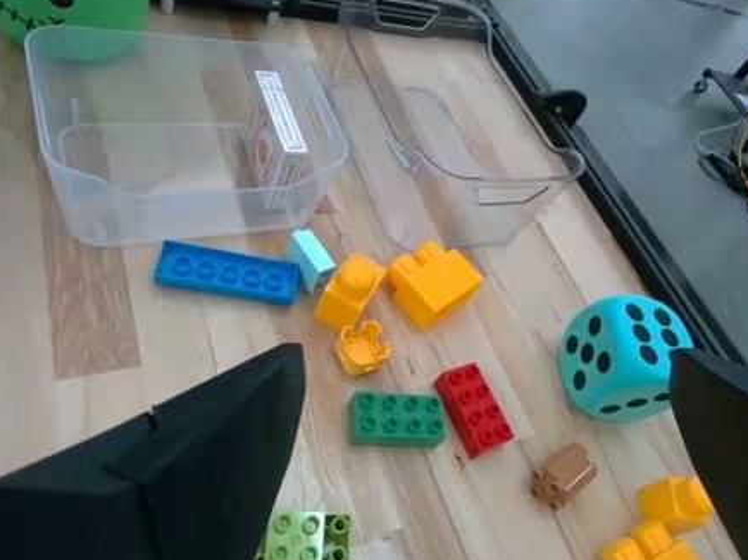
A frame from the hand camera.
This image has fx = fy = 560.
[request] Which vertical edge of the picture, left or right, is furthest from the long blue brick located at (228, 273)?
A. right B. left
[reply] A
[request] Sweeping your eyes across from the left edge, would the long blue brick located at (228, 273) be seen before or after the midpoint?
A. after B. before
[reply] B
